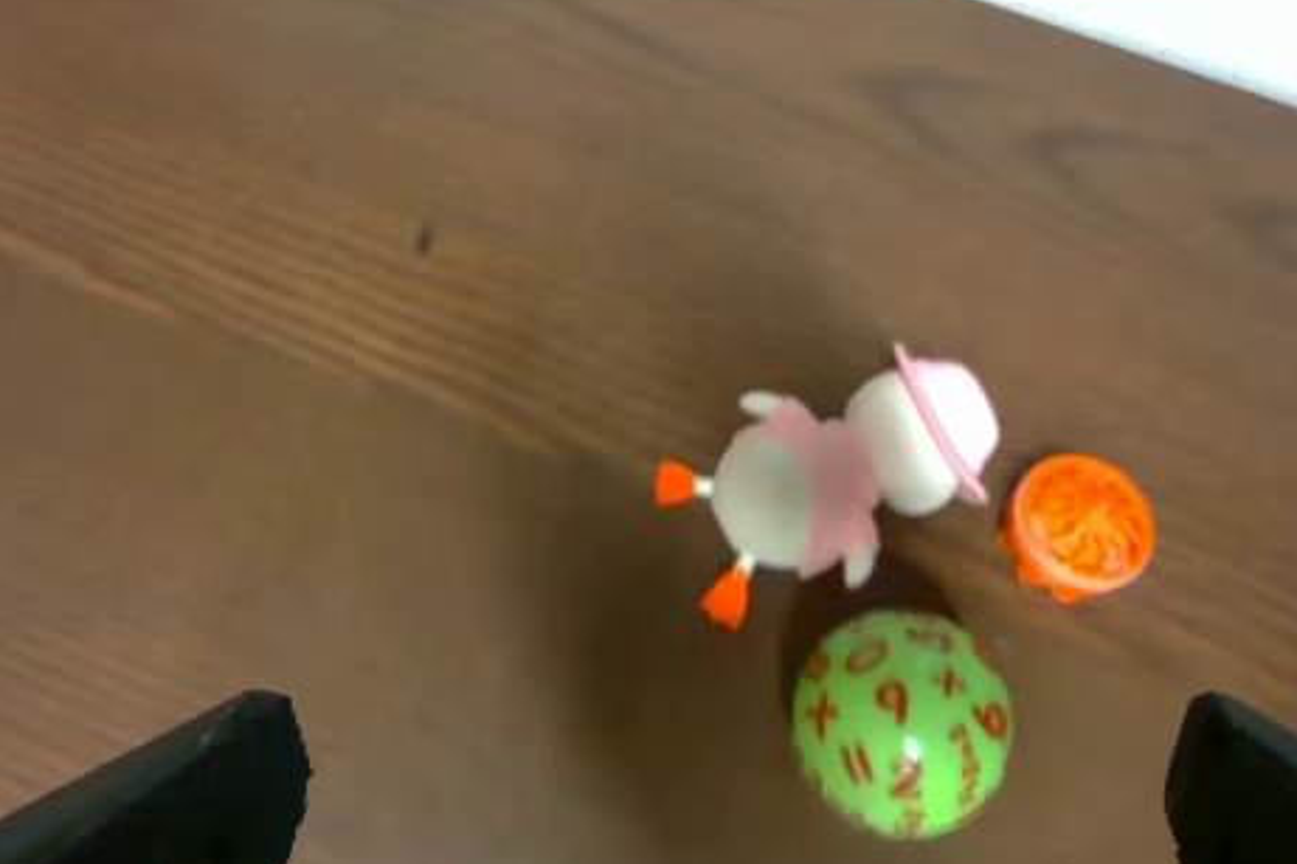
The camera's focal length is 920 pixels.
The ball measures 6.2 cm across.
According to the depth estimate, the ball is 25.2 cm from the camera.
